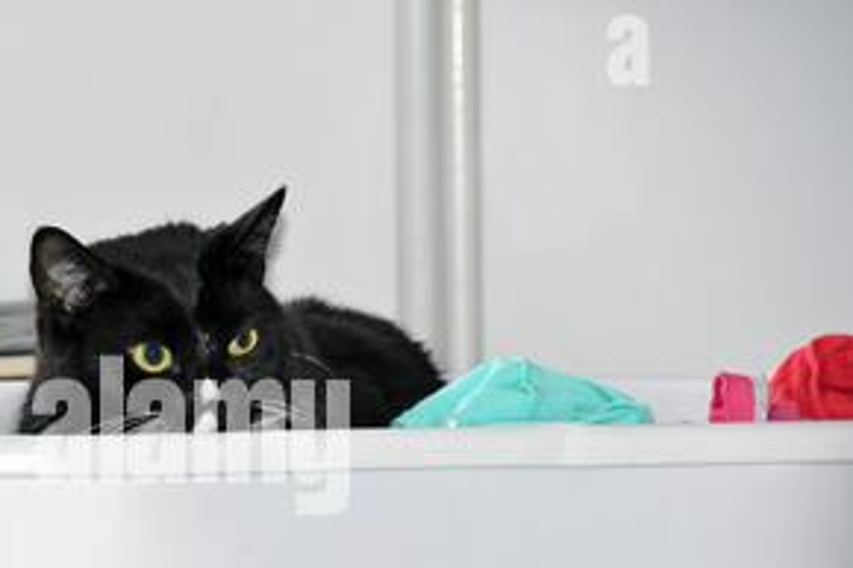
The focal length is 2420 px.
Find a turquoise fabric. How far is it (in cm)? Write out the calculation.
Position in the image: (522, 401)
Opposite edges: (395, 422), (642, 404)
Size in the image = sqrt((642 - 395)**2 + (422 - 404)**2) = 248 px
Real size ~ 12.8 cm
Depth = focal length * real size / size in the image = 2420 * 12.8 / 248 = 124.9 cm
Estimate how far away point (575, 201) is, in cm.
177.9
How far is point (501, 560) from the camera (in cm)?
113.7
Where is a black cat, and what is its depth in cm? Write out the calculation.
Position in the image: (204, 334)
Opposite edges: (39, 310), (436, 369)
Size in the image = sqrt((436 - 39)**2 + (369 - 310)**2) = 401 px
Real size ~ 22.2 cm
Depth = focal length * real size / size in the image = 2420 * 22.2 / 401 = 134.0 cm
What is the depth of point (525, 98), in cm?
177.4
